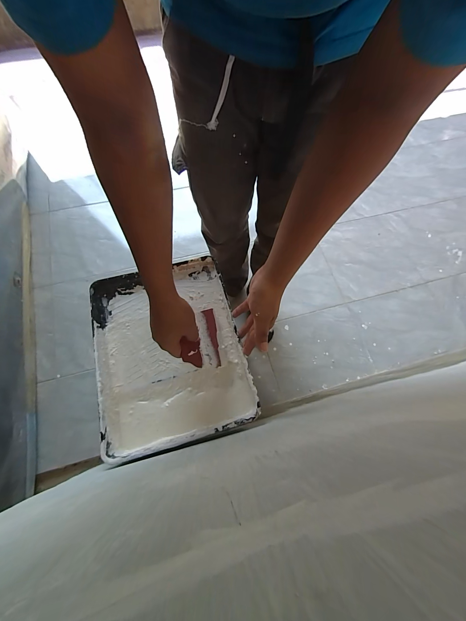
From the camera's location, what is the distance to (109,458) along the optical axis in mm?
407

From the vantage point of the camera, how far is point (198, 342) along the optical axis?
47.6cm

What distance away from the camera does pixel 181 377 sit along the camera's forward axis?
51.5 centimetres

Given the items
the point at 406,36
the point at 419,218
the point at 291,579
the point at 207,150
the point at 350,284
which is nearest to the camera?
the point at 291,579

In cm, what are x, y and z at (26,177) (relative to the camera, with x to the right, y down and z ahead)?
(-96.7, -62.4, 117.8)

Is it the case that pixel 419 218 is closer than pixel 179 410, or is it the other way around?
pixel 179 410

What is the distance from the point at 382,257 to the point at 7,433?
4.929ft

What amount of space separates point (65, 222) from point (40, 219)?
0.097 metres

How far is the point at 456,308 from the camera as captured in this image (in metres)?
1.084

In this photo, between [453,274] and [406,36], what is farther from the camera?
[453,274]

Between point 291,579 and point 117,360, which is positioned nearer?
point 291,579

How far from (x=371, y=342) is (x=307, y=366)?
0.283 meters

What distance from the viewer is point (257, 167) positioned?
21.12 inches

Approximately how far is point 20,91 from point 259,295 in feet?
6.529

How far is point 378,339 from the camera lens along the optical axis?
3.324 feet

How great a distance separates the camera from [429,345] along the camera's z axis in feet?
3.350

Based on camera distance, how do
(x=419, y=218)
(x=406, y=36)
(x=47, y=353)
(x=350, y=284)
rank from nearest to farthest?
(x=406, y=36) < (x=47, y=353) < (x=350, y=284) < (x=419, y=218)

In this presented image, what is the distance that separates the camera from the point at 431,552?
6.4cm

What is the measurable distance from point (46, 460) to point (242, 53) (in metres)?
1.141

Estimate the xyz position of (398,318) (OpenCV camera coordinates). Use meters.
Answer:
(0.702, 0.035, 1.062)

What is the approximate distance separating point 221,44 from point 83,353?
97.7cm

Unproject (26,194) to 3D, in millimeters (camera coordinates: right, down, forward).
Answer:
(-935, -526, 1134)

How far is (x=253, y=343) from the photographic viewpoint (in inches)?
17.70
